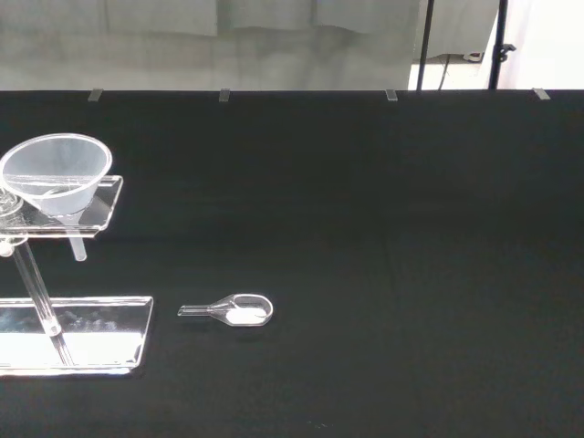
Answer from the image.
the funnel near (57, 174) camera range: 19.8 inches
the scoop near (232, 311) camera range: 24.9 inches
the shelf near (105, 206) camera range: 19.2 inches
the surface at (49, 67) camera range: 51.5 inches
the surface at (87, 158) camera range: 19.6 inches
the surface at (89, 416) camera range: 21.2 inches
